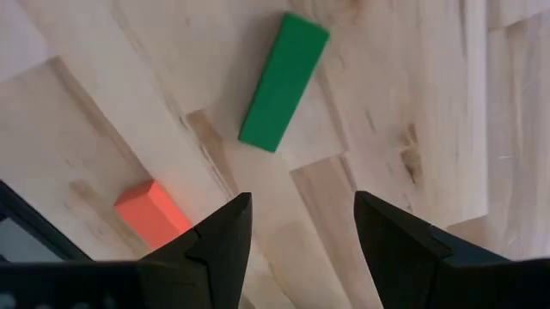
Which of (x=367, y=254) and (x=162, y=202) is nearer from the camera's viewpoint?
(x=367, y=254)

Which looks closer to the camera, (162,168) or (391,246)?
(391,246)

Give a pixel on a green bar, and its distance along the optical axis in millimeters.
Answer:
(284, 82), 153 millimeters

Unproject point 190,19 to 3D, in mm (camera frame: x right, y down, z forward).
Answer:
(-47, -71, 145)

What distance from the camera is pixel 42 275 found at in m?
0.035

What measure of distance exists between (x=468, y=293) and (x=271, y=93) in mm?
128

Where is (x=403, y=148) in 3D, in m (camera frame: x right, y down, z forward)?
(0.086, -0.004, 0.195)

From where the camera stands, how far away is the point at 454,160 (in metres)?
0.203

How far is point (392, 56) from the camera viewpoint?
16.1 centimetres

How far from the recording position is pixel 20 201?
198mm

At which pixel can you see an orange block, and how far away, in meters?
(152, 211), 0.192 meters

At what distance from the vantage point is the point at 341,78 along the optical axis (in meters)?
0.166

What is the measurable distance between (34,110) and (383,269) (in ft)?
0.678

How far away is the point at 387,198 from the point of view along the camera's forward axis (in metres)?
0.218

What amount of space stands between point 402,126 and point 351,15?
0.080 meters

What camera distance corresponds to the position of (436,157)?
201 millimetres

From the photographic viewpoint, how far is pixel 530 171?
213 millimetres

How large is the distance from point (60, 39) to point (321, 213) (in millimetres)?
200

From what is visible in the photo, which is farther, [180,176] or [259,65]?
[180,176]
